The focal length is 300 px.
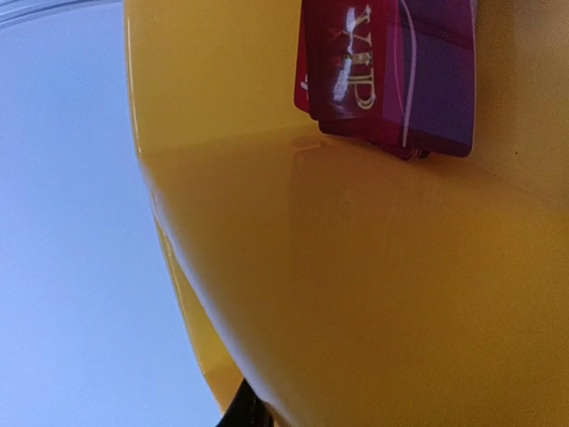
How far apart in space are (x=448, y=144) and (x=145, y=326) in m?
0.36

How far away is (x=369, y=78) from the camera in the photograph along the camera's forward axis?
74mm

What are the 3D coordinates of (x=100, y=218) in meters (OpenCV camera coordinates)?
(-0.194, 0.007, 0.276)

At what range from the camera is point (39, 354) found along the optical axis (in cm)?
24.9

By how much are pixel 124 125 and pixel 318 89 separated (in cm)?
25.6

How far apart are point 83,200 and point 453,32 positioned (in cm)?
32.4

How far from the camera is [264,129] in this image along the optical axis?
0.10 m

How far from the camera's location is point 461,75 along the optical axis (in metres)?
0.07

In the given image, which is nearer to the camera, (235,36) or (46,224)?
(235,36)

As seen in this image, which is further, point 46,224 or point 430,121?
point 46,224

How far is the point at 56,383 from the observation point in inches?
10.32

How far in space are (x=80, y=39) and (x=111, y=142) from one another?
11.9cm

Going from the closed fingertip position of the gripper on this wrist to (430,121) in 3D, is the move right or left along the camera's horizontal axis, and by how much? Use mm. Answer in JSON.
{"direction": "right", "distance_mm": 35}

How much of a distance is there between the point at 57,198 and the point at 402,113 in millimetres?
316

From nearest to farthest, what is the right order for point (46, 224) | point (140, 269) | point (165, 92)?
point (165, 92) → point (46, 224) → point (140, 269)

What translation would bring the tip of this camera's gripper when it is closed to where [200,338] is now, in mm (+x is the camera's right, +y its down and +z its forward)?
(-42, 7, 37)

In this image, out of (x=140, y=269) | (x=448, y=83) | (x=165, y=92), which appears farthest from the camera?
(x=140, y=269)

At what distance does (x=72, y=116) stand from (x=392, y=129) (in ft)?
0.99

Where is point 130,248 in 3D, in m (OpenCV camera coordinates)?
(-0.169, 0.040, 0.299)

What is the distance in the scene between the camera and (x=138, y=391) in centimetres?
32.4

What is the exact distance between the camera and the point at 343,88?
0.08 m

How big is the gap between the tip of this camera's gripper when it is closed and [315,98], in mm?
90

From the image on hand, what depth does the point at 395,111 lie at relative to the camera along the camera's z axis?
71 millimetres

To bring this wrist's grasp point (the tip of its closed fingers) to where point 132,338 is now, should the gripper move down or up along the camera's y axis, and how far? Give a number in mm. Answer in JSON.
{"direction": "down", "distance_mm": 100}

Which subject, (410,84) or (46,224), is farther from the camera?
(46,224)

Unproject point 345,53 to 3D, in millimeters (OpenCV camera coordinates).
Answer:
(17, -46, 79)

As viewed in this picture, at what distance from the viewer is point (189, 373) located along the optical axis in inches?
14.24
